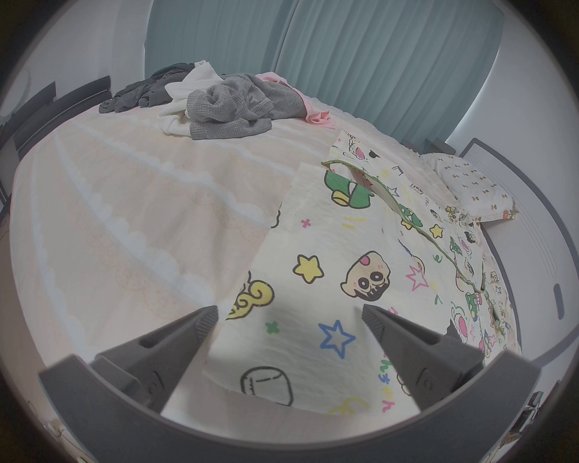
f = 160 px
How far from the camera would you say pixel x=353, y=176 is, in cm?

20.6 centimetres

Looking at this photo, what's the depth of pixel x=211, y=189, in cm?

13.1 centimetres

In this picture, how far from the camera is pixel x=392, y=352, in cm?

5.5 centimetres

